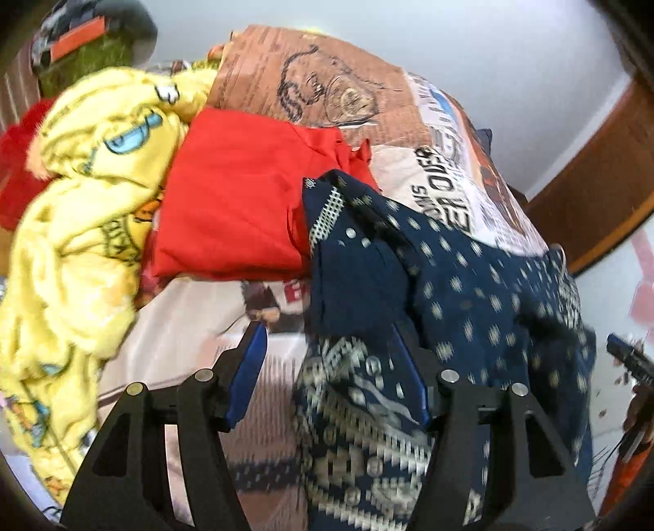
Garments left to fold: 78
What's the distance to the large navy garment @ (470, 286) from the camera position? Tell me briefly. About 194 mm.
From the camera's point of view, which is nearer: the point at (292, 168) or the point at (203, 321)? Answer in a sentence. It looks like the point at (203, 321) is nearer.
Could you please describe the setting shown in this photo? It looks like an indoor space with a pile of fabrics and clothes near a pale wall.
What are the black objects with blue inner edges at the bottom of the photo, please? Gripper fingers
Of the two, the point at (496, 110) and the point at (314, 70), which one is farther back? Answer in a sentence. That's the point at (496, 110).
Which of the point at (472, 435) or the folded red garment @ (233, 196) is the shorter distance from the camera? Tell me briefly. The point at (472, 435), by the look of it.
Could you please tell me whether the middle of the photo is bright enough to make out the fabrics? Yes, the middle of the photo is well lit and the fabrics are easy to make out.
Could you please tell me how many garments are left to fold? 78 garments
